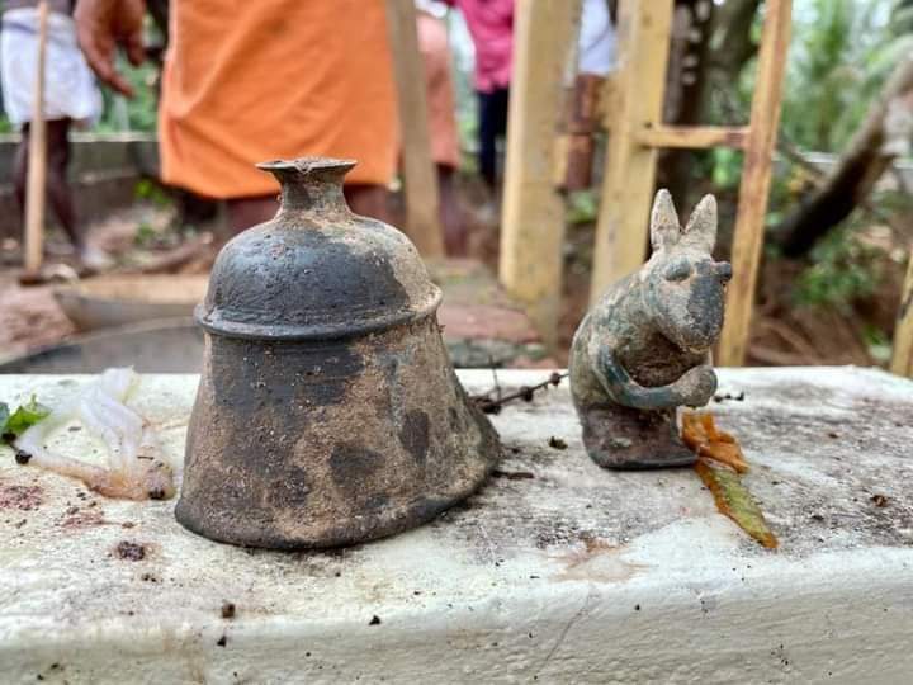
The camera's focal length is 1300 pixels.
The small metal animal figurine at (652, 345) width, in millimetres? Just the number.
47

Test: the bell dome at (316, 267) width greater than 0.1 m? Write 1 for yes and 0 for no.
0

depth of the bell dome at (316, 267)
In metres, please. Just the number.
0.418

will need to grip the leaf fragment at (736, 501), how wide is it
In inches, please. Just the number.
0.5

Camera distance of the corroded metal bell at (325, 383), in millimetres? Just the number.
418

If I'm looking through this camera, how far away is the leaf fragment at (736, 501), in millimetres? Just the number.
444

